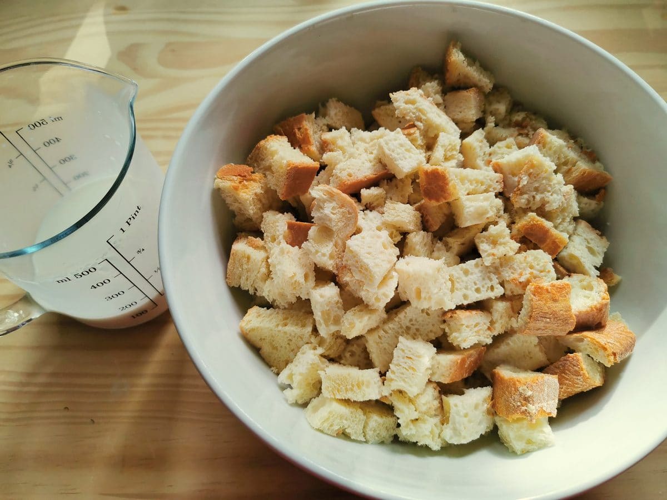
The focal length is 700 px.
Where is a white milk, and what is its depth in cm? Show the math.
Position in the image: (102, 255)
Edges: (79, 319), (140, 144)
Apparent span = sqrt((140 - 79)^2 + (319 - 144)^2) = 185 px
Physical span: about 8.8 cm
Distance from the camera = focal length * physical span / apparent span = 700 * 8.8 / 185 = 33.3 cm
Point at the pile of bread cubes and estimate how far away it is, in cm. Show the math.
Position in the image: (424, 264)
Edges: (228, 164), (618, 361)
Apparent span = sqrt((618 - 228)^2 + (361 - 164)^2) = 437 px
Physical span: about 20.1 cm
Distance from the camera = focal length * physical span / apparent span = 700 * 20.1 / 437 = 32.2 cm
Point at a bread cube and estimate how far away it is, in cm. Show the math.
Position in the image: (571, 162)
Edges: (534, 133), (603, 186)
Apparent span = sqrt((603 - 534)^2 + (186 - 133)^2) = 87 px
Physical span: about 4.3 cm
Distance from the camera = focal length * physical span / apparent span = 700 * 4.3 / 87 = 34.6 cm
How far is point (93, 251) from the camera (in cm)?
31.6
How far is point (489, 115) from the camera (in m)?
0.358
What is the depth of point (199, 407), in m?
0.350
